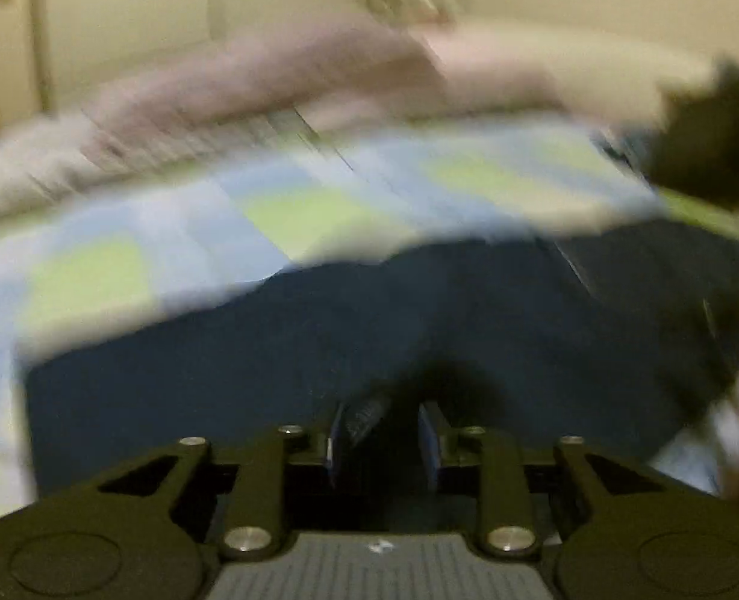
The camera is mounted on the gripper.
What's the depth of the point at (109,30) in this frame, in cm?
It's about 186.1 cm away.
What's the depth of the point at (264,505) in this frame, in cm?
It's about 7.1 cm away.
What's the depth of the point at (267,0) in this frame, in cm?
It's about 225.1 cm away.
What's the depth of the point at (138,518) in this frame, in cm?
It's about 6.2 cm away.
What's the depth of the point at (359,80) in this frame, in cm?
It's about 95.1 cm away.
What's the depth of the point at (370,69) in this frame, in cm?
It's about 95.0 cm away.
